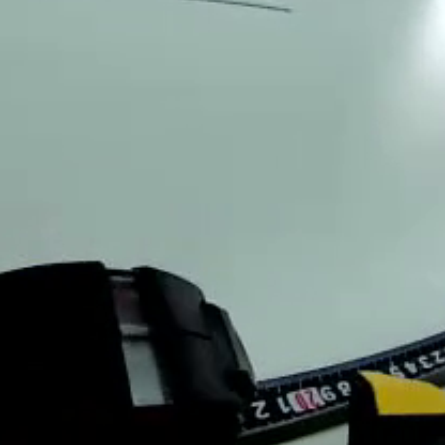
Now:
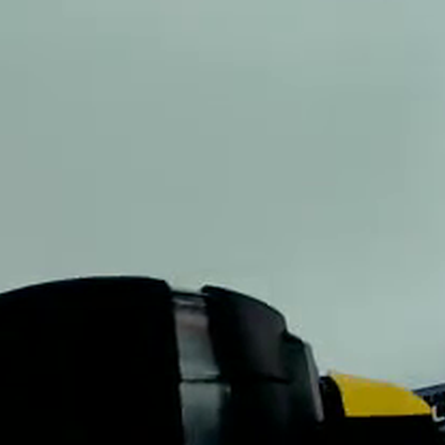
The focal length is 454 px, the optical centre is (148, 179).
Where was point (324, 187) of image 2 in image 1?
[241, 192]
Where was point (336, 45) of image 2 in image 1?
[248, 63]
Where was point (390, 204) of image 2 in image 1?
[305, 203]
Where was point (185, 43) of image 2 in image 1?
[105, 69]
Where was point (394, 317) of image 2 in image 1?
[318, 302]
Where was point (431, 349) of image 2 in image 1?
[357, 328]
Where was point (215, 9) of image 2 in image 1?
[132, 36]
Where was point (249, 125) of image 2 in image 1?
[168, 140]
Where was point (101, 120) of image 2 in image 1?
[31, 143]
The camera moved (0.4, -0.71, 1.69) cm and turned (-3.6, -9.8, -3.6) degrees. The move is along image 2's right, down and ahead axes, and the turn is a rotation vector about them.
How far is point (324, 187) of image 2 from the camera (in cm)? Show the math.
Match in image 1: (241, 192)
Lens distortion: too large to triangulate
Depth by eye ≈ 20.7 cm
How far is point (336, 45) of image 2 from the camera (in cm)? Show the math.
Match in image 1: (248, 63)
Lens distortion: too large to triangulate
Depth by eye ≈ 30.7 cm
